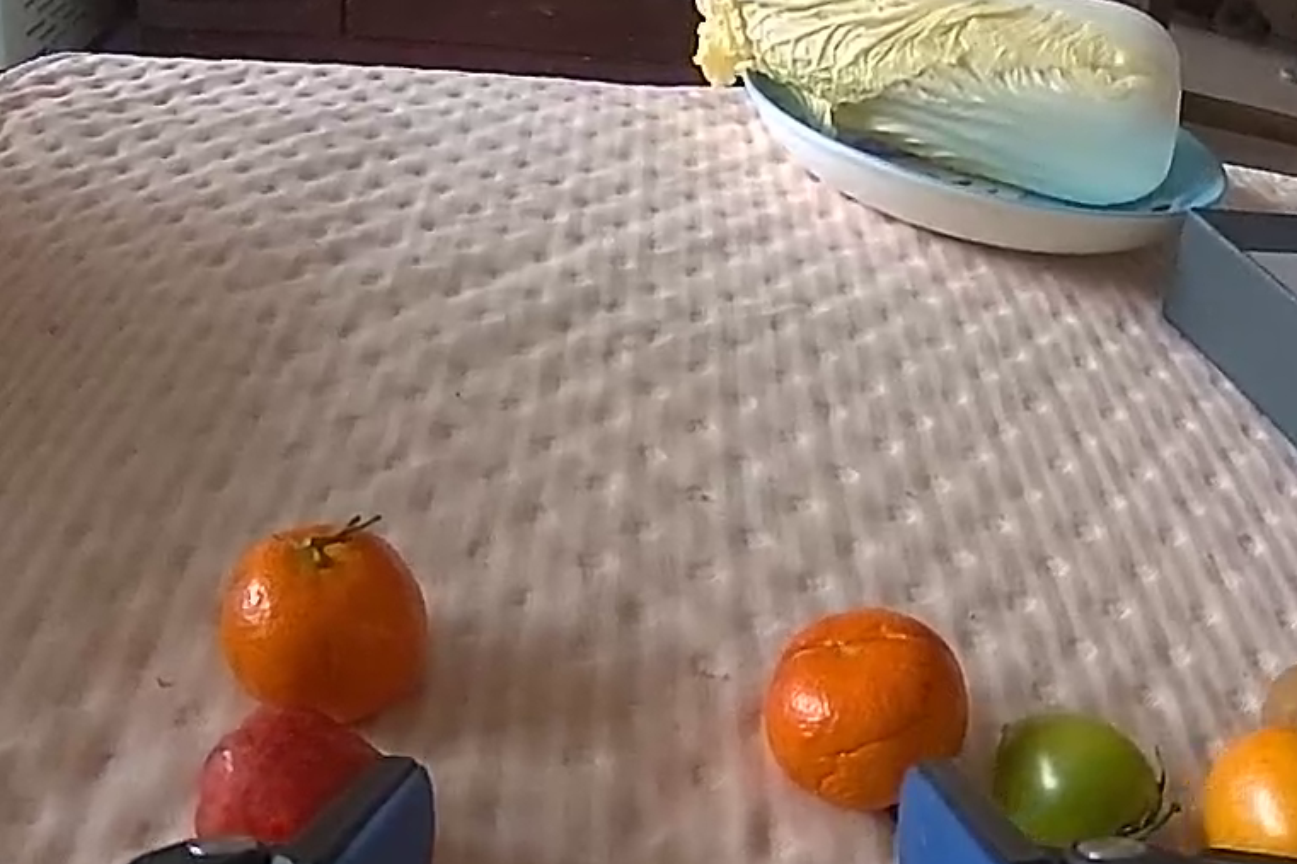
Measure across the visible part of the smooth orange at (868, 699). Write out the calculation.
Real size ~ 3.9 cm
Edge pixels: (782, 769), (943, 640)
Size in pixels = sqrt((943 - 782)**2 + (769 - 640)**2) = 206 px
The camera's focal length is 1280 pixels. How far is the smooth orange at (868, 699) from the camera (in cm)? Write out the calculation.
Depth = focal length * real size / size in pixels = 1280 * 3.9 / 206 = 24.2 cm
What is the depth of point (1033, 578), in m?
0.30
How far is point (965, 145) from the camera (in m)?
0.48
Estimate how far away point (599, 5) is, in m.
1.73
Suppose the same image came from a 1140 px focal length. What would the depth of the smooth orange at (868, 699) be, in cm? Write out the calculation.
Depth = focal length * real size / size in pixels = 1140 * 3.9 / 206 = 21.6 cm
